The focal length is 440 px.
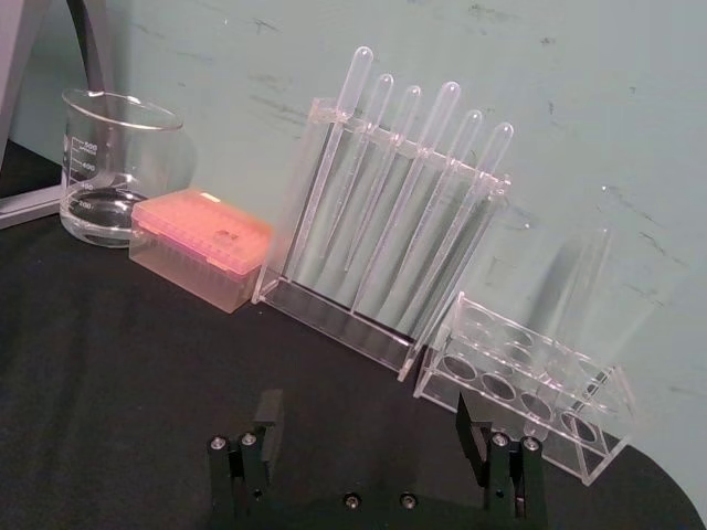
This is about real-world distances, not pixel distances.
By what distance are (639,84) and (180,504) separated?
40.4cm

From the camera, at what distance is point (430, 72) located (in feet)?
1.155

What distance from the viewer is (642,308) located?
0.368 m

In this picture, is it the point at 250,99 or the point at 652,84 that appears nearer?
the point at 652,84

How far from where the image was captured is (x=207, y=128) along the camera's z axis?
1.414 feet

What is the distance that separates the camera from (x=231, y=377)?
314 mm

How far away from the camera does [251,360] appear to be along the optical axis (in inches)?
13.22

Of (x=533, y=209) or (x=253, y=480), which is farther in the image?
(x=533, y=209)

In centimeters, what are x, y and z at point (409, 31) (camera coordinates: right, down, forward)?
(4.7, -18.7, 34.6)

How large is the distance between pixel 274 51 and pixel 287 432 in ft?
1.042

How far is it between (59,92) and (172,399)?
0.387 m

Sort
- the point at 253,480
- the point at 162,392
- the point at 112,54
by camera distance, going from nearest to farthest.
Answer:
the point at 253,480 < the point at 162,392 < the point at 112,54

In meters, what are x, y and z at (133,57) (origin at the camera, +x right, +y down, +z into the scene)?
(-0.216, -0.206, 0.428)

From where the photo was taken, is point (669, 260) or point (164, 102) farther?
point (164, 102)

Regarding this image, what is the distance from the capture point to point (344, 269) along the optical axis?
1.439ft

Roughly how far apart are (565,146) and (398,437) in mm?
260

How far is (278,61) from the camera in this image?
386 millimetres

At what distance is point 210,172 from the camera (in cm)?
44.7

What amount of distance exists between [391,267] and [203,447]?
0.232 metres

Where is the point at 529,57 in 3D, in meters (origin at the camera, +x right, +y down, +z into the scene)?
(0.136, -0.158, 0.328)

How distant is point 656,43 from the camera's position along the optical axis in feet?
0.991

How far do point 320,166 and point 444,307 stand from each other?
17.3cm

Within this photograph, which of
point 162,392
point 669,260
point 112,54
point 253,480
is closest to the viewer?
point 253,480
